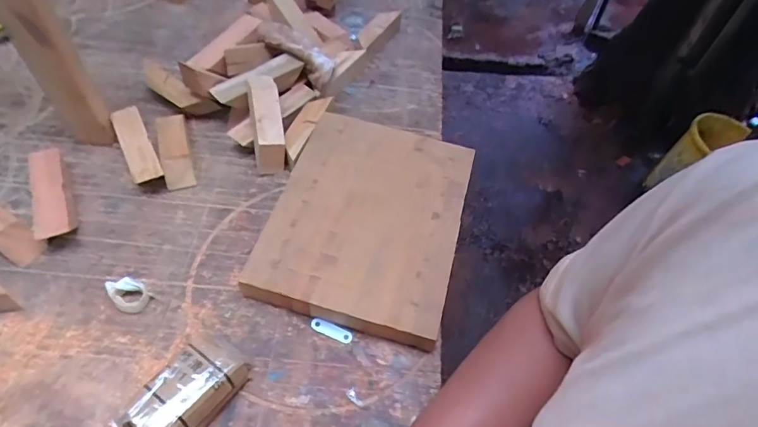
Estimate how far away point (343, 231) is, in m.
0.660
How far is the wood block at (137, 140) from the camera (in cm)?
72.4
